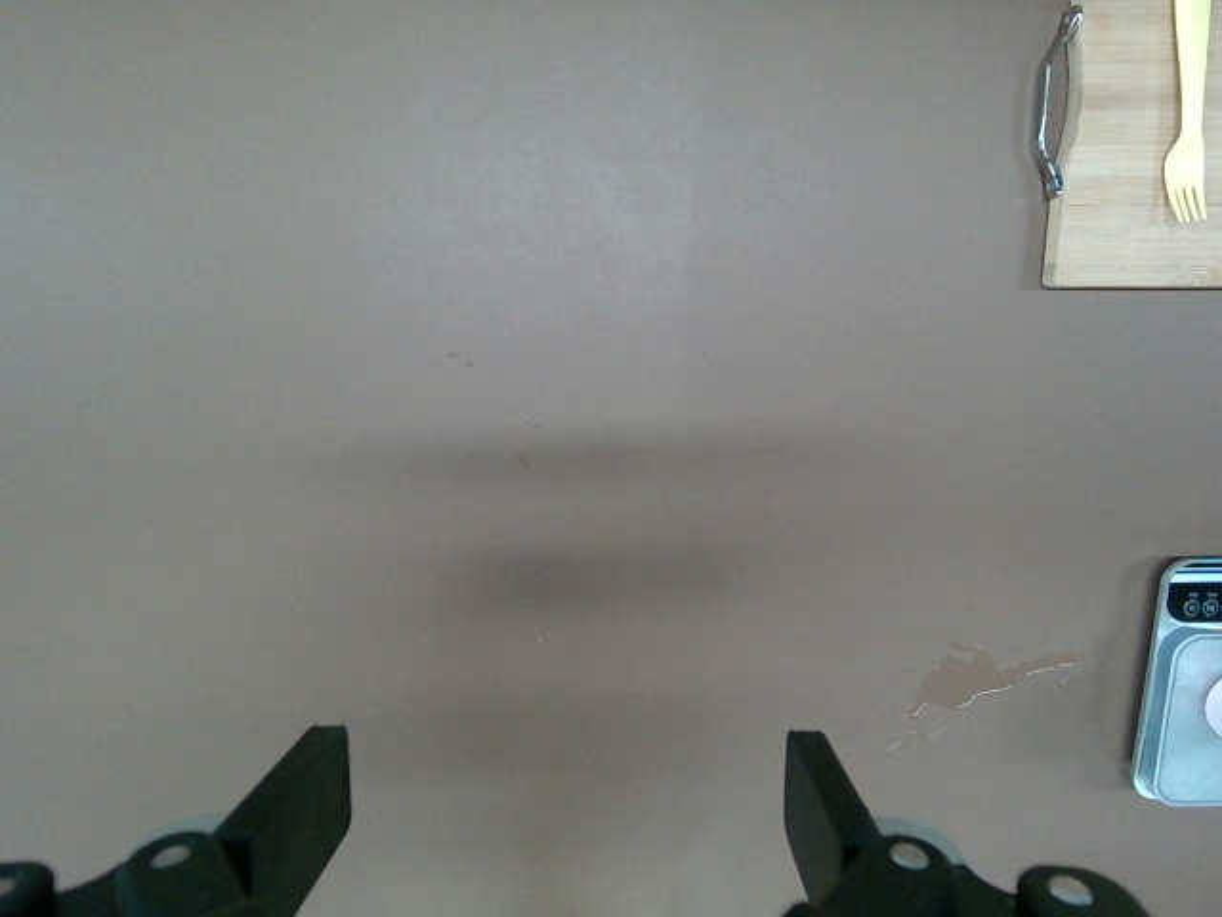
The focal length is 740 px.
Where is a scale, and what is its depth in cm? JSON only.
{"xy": [1184, 679], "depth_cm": 55.3}
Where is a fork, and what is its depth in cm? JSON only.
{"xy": [1188, 115], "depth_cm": 48.5}
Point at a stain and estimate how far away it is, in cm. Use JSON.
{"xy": [976, 679], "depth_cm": 58.6}
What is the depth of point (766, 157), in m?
0.499
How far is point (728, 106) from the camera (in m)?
0.491
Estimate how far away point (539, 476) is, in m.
0.543
